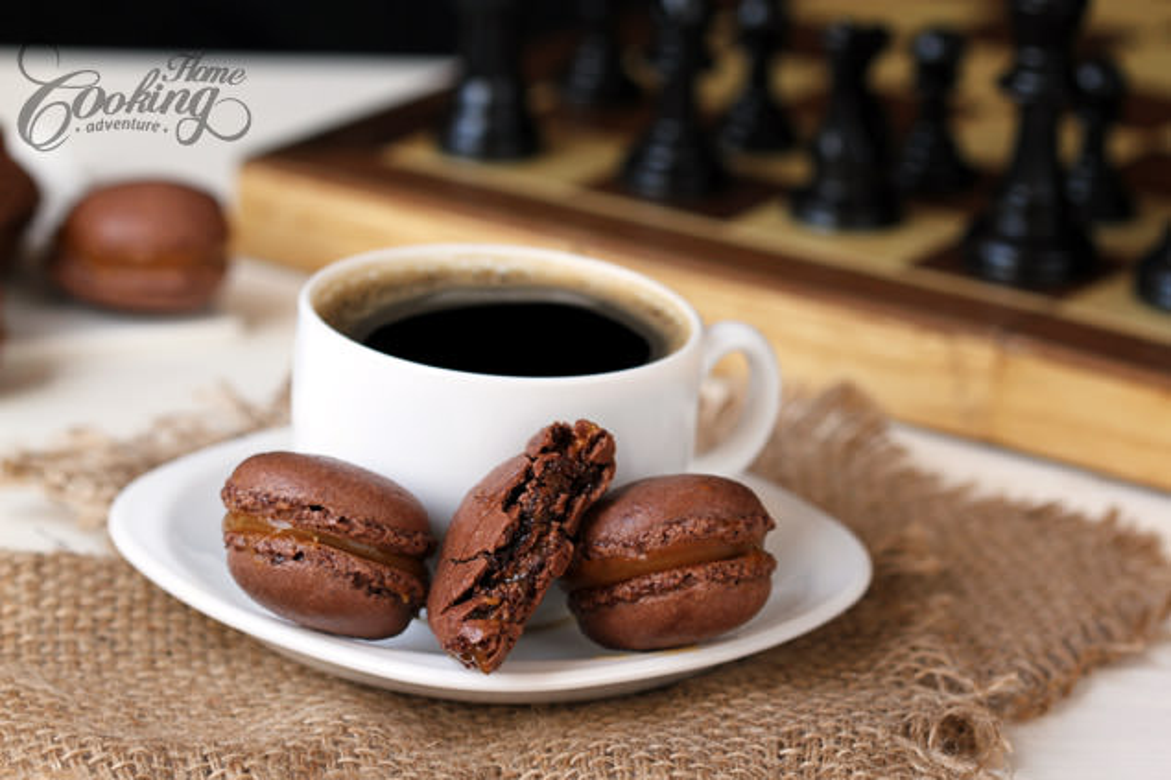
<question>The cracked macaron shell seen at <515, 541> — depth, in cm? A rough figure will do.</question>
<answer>43 centimetres.</answer>
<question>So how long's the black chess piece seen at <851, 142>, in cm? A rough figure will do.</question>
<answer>5 centimetres.</answer>
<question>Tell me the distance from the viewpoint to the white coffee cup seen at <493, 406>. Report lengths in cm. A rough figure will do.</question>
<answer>45 centimetres.</answer>
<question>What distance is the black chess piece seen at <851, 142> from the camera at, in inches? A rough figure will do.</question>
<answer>27 inches.</answer>
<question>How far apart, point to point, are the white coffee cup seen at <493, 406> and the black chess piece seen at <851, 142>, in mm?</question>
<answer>256 millimetres.</answer>
